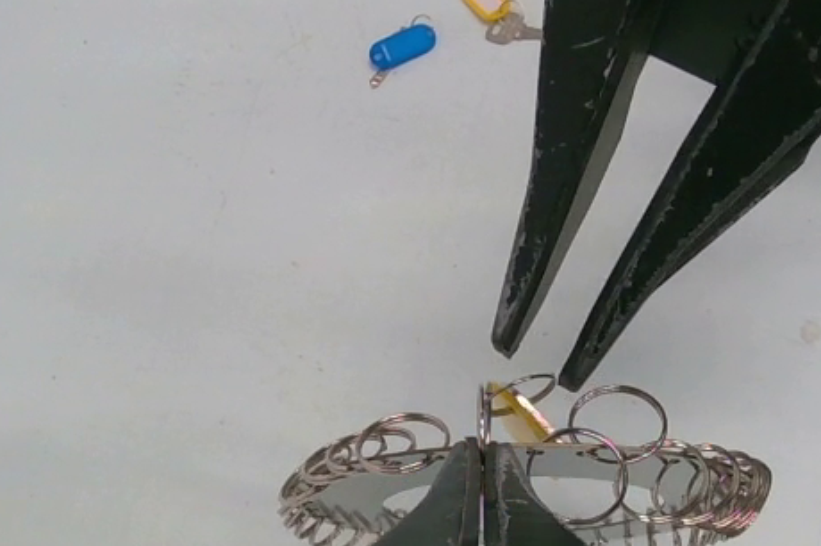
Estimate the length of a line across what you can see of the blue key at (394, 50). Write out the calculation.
Real span ≈ 5.0 cm
Edges: (370, 63), (434, 31)
Span in pixels = √((434 − 370)² + (63 − 31)²) = 72 px
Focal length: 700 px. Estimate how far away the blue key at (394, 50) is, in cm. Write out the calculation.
Distance from the camera = focal length × real span / span in pixels = 700 × 5.0 / 72 = 48.6 cm
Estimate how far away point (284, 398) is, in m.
0.417
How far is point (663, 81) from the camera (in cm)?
44.3
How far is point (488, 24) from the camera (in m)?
0.484
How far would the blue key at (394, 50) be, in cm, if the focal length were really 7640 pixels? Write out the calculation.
Distance from the camera = focal length × real span / span in pixels = 7640 × 5.0 / 72 = 530.6 cm
